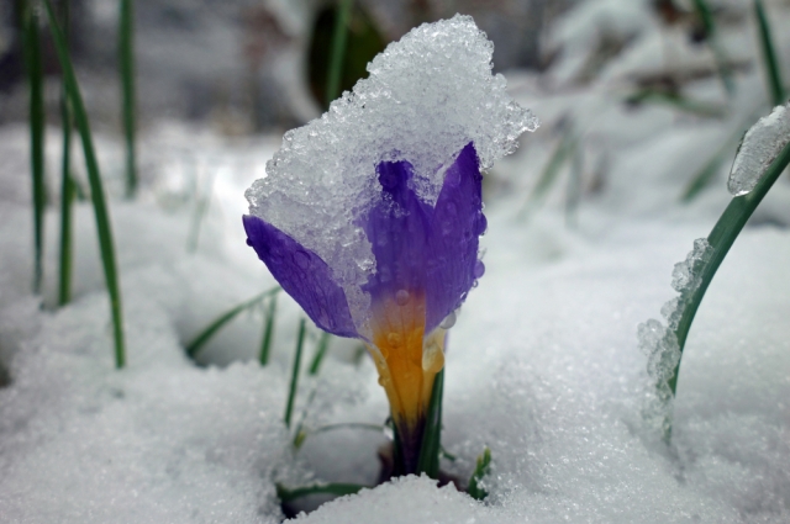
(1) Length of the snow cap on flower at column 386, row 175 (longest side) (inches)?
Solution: 2.0
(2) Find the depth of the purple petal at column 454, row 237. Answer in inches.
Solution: 4.2
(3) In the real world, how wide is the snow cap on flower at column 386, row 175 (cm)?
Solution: 3.2
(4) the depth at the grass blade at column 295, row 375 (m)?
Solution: 0.136
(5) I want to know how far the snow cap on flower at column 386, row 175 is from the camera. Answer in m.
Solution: 0.104
